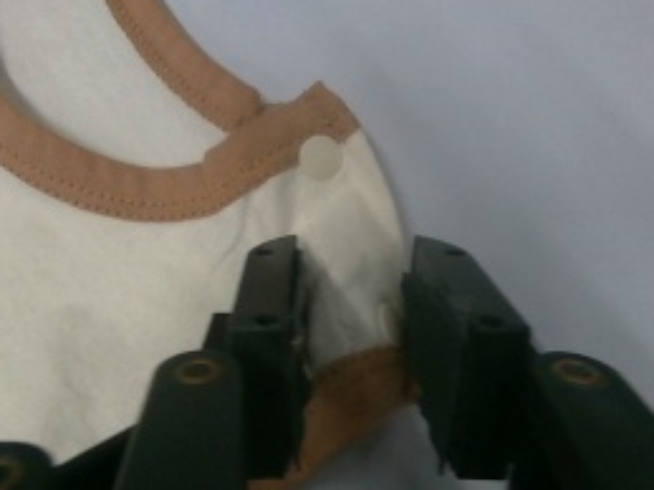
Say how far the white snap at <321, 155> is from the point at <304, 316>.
Around 32 mm.
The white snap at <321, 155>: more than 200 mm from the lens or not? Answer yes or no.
No.
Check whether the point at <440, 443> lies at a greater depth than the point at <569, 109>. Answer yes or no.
No.
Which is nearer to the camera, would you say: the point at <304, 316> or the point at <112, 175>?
The point at <304, 316>.
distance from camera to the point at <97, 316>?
Around 108 mm.
